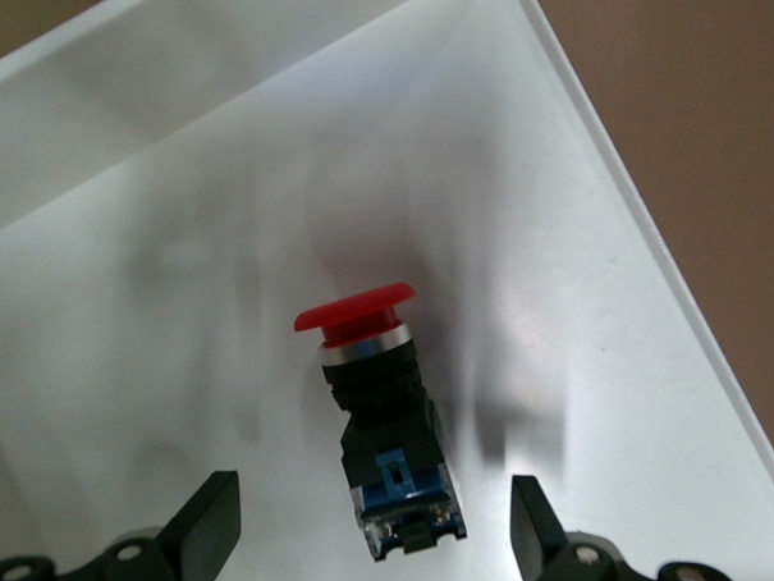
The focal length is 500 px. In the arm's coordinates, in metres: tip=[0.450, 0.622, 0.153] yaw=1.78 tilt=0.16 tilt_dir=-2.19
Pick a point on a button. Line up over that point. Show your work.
Button: pixel (379, 416)
Spot straight below the gripper: (380, 489)
Gap right in the picture ≈ 0.003 m
Gap up in the picture ≈ 0.028 m
Picture right, in the arm's axes = (cos(yaw), sin(yaw)) = (cos(1.78), sin(1.78)) = (-0.208, 0.978)
Picture up, in the arm's axes = (-sin(yaw), cos(yaw)) = (-0.978, -0.208)
Move = gap right · picture right + gap up · picture up = 0.003 · (-0.208, 0.978) + 0.028 · (-0.978, -0.208) = (-0.028, -0.003) m
New position = tip + move = (0.450, 0.622) + (-0.028, -0.003) = (0.422, 0.619) m
Distance to move = √((-0.028)² + (-0.003)²) = 0.028 m
Lined up already (within 0.02 m)? 0.028 ≥ 0.02, so no
